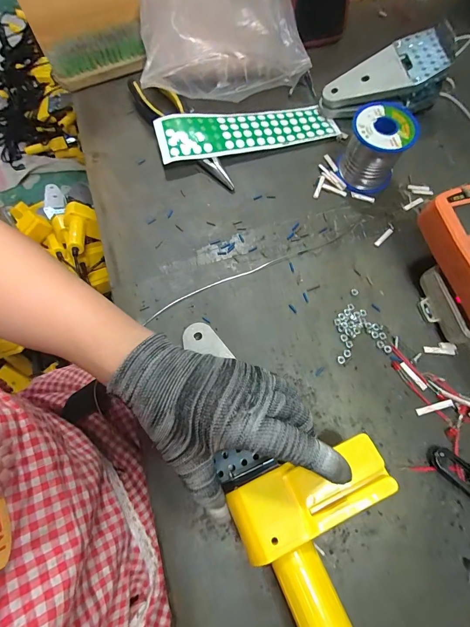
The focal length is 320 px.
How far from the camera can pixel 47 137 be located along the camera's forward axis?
1314 millimetres

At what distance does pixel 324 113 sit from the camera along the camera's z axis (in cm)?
41.2

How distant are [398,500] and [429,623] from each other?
83 millimetres

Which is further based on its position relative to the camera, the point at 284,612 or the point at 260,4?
the point at 260,4

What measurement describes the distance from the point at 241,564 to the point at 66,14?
0.629m

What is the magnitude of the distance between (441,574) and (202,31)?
0.578m

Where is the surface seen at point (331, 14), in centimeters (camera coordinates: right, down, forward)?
(13.7, -42.4, 45.8)

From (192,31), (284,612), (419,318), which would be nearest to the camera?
(284,612)

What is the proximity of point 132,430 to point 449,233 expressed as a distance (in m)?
0.373

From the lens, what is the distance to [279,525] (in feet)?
0.709

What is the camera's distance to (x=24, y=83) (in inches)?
54.70

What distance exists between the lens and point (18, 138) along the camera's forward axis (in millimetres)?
1344

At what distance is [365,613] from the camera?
0.800ft

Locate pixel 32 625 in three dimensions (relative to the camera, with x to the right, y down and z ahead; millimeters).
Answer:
(-104, 161, 167)

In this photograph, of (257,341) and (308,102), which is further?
(308,102)

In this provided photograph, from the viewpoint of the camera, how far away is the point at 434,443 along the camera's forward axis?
28.5 cm

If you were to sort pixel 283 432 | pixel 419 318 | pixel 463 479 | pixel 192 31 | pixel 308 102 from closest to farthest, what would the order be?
pixel 283 432 < pixel 463 479 < pixel 419 318 < pixel 192 31 < pixel 308 102

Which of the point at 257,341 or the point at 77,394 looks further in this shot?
the point at 77,394

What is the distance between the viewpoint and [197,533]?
26.1cm

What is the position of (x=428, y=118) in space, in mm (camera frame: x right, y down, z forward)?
(250, -252, 419)

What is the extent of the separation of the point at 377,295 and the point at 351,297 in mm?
28

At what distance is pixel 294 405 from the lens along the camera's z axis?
224 mm

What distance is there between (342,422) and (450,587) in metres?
0.141
